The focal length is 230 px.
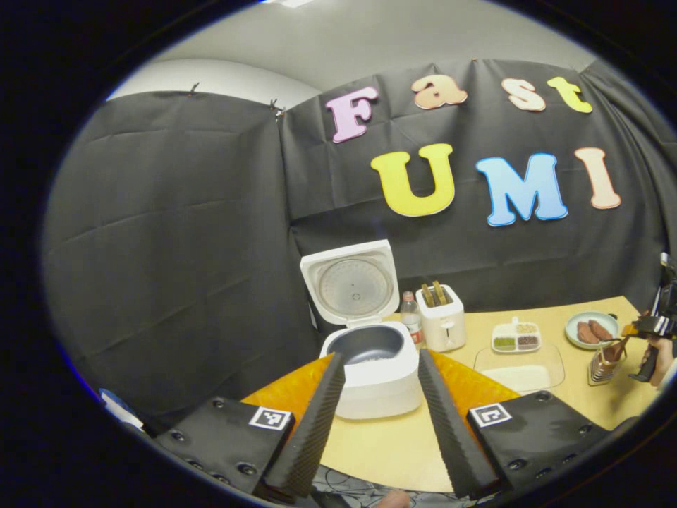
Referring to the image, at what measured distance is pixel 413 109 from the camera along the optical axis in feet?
2.646

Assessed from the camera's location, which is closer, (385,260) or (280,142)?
(385,260)

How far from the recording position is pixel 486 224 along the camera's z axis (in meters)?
0.761

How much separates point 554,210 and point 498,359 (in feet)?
2.266

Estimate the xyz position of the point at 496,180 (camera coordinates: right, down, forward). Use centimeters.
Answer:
(61.5, -34.3, 69.5)

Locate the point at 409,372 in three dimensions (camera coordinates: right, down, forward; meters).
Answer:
(0.126, 0.260, 0.360)

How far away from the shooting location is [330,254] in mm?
614

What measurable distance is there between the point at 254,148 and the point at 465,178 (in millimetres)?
1105

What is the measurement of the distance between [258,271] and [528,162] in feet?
4.314

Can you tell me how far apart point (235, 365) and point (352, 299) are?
66.8 centimetres

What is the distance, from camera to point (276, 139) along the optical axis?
1226mm

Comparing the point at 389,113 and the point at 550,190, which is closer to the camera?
the point at 550,190

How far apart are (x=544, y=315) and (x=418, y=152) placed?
926 mm

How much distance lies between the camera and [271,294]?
106.7cm

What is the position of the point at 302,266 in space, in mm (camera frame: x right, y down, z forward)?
(-103, 39, 626)

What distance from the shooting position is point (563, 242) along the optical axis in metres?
0.562

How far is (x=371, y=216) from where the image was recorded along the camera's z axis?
1.027 meters

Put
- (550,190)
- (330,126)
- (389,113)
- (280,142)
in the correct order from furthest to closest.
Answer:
(280,142) → (330,126) → (389,113) → (550,190)

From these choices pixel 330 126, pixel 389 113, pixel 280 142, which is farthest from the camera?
pixel 280 142

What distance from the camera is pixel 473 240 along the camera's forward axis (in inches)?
31.77

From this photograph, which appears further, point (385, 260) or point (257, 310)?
point (257, 310)

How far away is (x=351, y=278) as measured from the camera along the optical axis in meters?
0.637

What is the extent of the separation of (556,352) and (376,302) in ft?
1.984
